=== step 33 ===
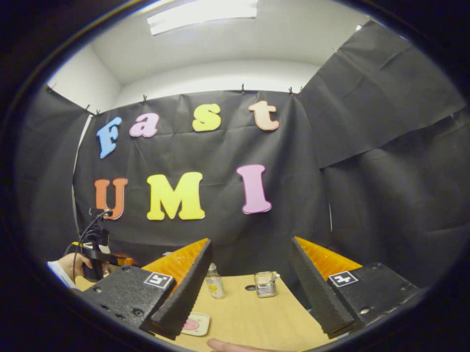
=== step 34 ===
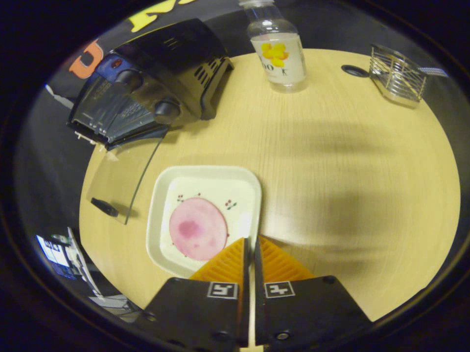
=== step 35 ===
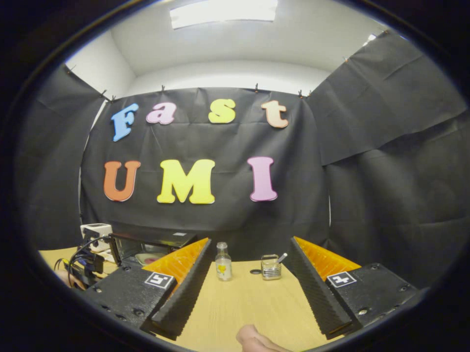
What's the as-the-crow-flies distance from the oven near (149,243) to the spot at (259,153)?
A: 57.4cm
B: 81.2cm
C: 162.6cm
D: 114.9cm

B: 81.2cm

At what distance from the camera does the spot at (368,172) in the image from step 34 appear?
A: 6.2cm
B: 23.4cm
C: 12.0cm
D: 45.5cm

C: 12.0cm

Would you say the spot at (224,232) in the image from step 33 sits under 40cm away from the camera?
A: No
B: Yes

A: No

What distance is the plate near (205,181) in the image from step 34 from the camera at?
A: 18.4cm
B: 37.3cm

A: 18.4cm

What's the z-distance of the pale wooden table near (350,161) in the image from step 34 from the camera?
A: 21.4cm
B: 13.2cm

B: 13.2cm

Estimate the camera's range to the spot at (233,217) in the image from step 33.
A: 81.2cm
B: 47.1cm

A: 81.2cm

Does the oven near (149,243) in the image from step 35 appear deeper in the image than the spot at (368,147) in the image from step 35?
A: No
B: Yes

A: No

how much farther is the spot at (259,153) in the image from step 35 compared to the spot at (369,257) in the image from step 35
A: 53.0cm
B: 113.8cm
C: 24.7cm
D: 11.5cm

A: 53.0cm

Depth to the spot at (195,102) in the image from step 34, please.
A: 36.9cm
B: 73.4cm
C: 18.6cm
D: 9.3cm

C: 18.6cm

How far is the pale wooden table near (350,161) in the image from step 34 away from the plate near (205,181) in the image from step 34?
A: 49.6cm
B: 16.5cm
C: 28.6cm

B: 16.5cm

